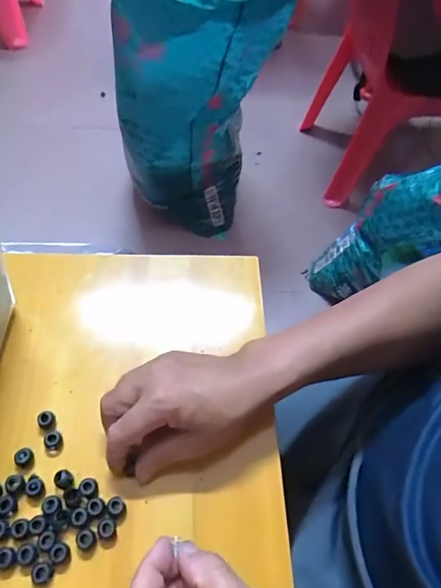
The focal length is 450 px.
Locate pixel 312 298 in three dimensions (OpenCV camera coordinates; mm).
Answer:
(206, 12, 1041)

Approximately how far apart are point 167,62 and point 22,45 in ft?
3.714

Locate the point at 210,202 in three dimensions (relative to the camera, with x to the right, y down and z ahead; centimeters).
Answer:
(-2.9, -22.4, 110.0)

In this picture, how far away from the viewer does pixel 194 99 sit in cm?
83.1

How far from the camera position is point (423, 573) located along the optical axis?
0.314 meters

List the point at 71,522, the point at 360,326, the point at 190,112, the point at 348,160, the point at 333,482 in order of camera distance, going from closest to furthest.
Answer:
the point at 71,522, the point at 360,326, the point at 333,482, the point at 190,112, the point at 348,160

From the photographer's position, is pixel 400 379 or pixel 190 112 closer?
pixel 400 379

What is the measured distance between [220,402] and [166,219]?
2.673 feet

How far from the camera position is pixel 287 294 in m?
1.043

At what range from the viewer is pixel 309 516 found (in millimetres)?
433

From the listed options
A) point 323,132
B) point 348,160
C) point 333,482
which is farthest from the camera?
point 323,132

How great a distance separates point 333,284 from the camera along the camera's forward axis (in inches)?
40.73

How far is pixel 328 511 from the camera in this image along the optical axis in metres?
0.440

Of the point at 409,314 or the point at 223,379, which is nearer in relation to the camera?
the point at 223,379

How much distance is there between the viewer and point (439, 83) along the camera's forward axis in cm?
96.3

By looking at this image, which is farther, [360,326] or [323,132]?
[323,132]

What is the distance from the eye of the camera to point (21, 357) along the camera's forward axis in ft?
1.358

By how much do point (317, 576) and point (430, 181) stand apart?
0.675 m

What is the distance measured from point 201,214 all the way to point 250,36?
43.4cm

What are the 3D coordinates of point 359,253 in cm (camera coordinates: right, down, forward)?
(29.0, -8.4, 97.2)

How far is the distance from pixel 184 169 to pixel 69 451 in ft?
2.399

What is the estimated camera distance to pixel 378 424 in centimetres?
47.1

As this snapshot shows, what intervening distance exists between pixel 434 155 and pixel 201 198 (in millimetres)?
902
